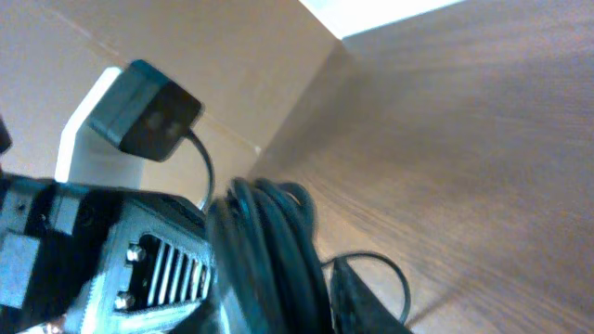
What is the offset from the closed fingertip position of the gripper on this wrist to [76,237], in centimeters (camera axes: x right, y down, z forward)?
(-8.9, -0.6, 2.8)

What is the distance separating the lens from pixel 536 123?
30.1cm

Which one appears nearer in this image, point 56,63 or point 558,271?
point 558,271

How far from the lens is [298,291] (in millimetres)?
72

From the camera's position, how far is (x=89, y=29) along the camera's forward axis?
684 millimetres

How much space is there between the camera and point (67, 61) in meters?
0.681

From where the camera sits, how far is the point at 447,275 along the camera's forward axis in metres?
0.289

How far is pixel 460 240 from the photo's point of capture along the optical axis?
0.974 feet

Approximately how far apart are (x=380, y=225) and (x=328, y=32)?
2.280 feet

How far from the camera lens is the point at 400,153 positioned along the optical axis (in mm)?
435

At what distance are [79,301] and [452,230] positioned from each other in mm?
314

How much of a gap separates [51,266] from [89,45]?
753 mm

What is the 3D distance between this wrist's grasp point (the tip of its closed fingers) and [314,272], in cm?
2.0

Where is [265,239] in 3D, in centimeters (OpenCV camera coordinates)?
(-0.8, 2.0, 8.0)

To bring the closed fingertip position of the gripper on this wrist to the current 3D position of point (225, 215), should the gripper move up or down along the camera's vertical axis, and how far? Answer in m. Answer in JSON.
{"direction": "up", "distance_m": 0.021}

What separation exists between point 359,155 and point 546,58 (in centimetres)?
26.7

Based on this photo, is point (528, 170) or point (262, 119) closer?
point (528, 170)

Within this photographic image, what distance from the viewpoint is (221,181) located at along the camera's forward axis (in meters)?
0.874

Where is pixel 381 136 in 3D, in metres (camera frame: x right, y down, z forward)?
(0.142, -0.047, 0.491)

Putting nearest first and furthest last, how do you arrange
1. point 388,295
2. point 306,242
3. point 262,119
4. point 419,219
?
1. point 306,242
2. point 388,295
3. point 419,219
4. point 262,119

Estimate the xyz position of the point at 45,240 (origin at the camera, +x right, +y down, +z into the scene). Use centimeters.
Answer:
(-9.8, 2.9, 11.7)

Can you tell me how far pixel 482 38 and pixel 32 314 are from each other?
21.45 inches

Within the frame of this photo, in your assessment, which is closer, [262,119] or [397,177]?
[397,177]

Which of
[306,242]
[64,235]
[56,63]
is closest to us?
[306,242]

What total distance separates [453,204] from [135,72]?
0.318 m

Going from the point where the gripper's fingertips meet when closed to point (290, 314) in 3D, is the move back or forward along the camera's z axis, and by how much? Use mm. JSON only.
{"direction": "back", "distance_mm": 25}

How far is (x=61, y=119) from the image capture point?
693mm
